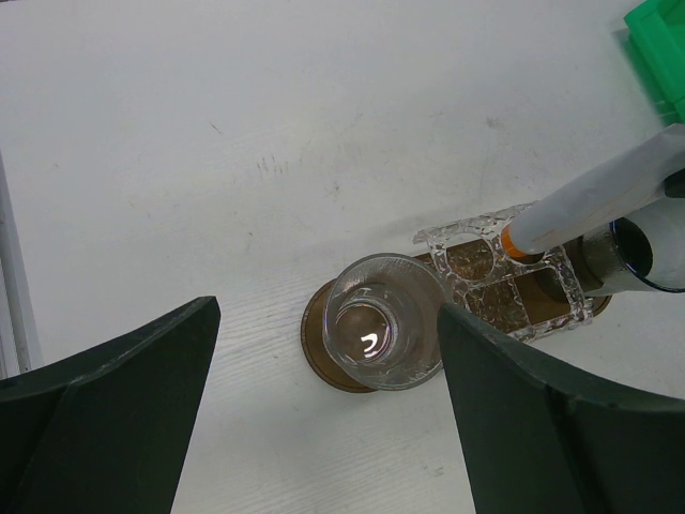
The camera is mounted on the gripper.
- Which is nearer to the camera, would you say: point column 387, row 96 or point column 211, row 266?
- point column 211, row 266
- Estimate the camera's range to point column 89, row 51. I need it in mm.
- around 419 millimetres
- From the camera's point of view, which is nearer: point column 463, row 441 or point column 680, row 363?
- point column 463, row 441
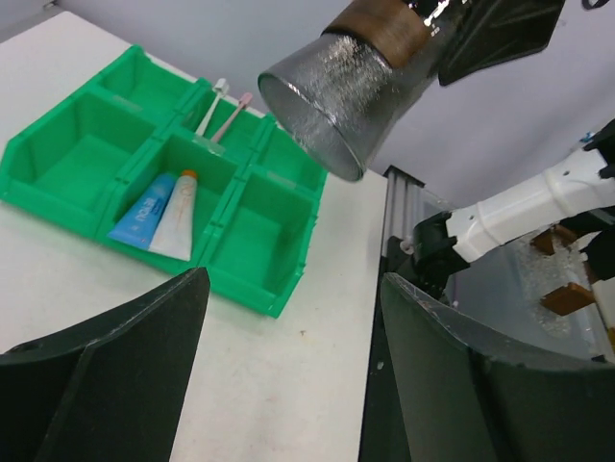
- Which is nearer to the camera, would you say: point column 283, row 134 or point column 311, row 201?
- point column 311, row 201
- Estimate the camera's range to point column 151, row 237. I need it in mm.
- around 447 millimetres
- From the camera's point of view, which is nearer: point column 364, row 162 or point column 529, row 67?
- point column 364, row 162
